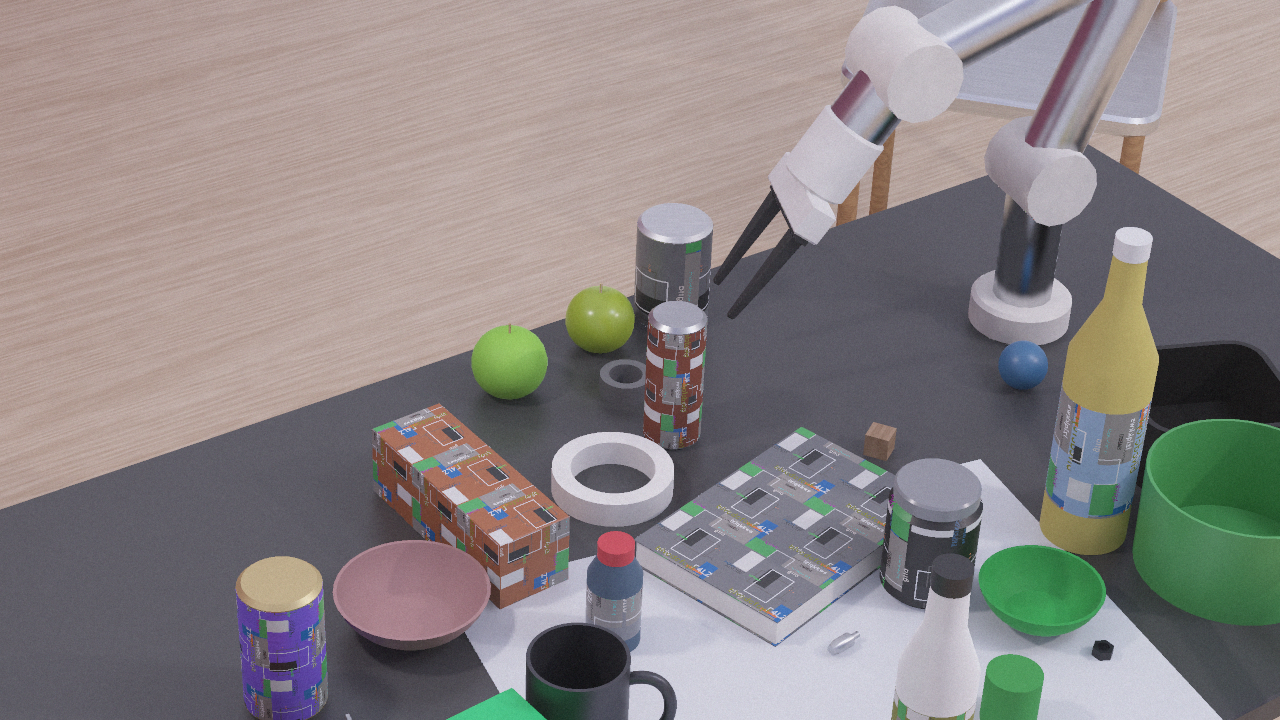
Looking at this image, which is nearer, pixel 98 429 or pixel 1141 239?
pixel 1141 239

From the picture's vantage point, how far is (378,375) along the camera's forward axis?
11.348 feet

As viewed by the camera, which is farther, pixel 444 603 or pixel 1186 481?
pixel 1186 481

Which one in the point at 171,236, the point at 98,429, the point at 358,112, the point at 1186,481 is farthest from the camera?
the point at 358,112

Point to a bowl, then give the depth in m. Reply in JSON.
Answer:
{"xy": [411, 593], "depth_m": 2.003}

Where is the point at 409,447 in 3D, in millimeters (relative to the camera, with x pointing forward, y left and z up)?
(2065, 199, -75)

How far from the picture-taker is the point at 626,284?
3.688 metres

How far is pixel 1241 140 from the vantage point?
13.613ft

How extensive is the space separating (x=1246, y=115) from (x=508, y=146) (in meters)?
1.309

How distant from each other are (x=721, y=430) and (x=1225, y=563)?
0.485m

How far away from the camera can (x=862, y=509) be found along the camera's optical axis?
82.10 inches

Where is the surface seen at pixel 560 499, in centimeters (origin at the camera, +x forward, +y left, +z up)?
(211.1, 7.0, -12.3)

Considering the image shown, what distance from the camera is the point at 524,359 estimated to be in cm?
221.3

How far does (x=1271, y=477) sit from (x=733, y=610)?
50.7 cm

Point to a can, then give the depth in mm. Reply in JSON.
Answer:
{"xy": [672, 258], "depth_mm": 2303}

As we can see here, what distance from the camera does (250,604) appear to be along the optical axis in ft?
5.933

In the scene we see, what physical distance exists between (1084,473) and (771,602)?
297mm

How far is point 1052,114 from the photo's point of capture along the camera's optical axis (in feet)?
7.394

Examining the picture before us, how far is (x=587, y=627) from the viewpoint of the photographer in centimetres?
183.3
